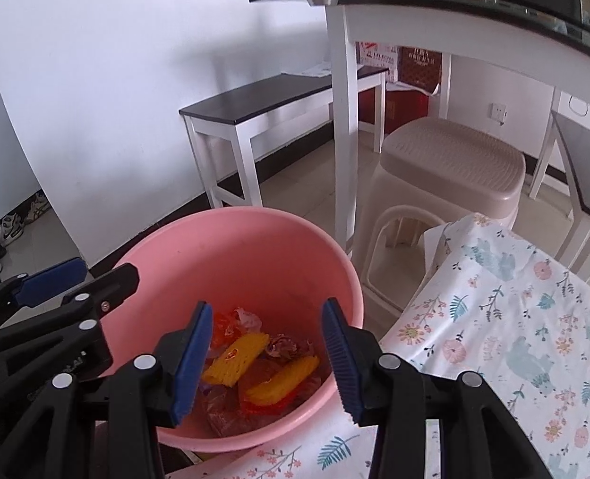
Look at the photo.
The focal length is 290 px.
Please tell me the depth of the spot at (465, 259) as seen from the camera. -> About 9.7 inches
which of the spot at (303, 441) and the spot at (84, 255) does the camera see from farther away -> The spot at (84, 255)
Taking depth into account, what's the distance between the spot at (491, 181) and the spot at (320, 433)? -> About 16.8 inches
Depth of the spot at (320, 433) from the viewer? -> About 6.2 inches
At what distance from the camera does the spot at (491, 181) appear? -> About 14.9 inches
Which has more distance from the camera: the spot at (347, 225) or the spot at (321, 353)? -> The spot at (347, 225)
Please compute the straight-line distance between the spot at (465, 259) and the spot at (347, 225). -> About 20.1 inches
